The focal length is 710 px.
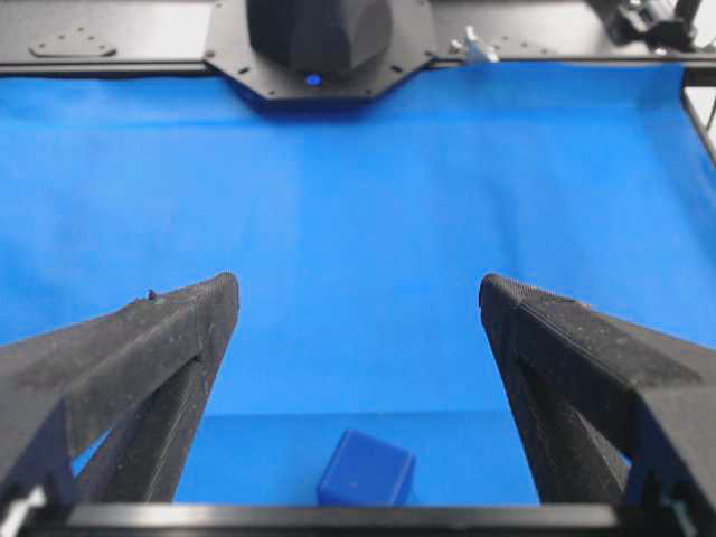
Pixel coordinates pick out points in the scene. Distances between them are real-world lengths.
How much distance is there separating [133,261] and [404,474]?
0.254 metres

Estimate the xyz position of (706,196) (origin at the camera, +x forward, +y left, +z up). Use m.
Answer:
(0.526, -0.268, 0.050)

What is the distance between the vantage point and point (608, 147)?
559 millimetres

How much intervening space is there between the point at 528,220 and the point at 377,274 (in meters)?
0.120

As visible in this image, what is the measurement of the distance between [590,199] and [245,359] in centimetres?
27.8

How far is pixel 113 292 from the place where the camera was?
46.6 cm

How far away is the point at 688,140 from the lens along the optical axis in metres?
0.567

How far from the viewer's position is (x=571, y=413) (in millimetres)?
134

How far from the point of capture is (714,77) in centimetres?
61.4

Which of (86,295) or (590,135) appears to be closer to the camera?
(86,295)

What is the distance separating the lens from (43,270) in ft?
1.566

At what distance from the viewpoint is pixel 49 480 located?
0.090m

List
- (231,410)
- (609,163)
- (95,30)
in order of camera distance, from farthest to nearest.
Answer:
(95,30) → (609,163) → (231,410)

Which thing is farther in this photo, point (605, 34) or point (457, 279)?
point (605, 34)

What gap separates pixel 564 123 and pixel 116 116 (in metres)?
0.362

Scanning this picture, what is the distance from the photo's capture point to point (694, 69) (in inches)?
23.91

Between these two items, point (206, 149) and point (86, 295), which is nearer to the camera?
point (86, 295)

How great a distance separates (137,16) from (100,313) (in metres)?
0.350

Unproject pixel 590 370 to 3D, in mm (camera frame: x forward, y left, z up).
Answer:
(104, -36, -16)

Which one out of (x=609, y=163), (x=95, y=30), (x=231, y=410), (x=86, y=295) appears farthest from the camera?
(x=95, y=30)

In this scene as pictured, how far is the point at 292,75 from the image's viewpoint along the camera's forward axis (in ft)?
1.883

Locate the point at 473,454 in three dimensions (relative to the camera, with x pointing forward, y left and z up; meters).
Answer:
(0.394, -0.071, -0.106)

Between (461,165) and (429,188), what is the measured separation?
3.7 cm
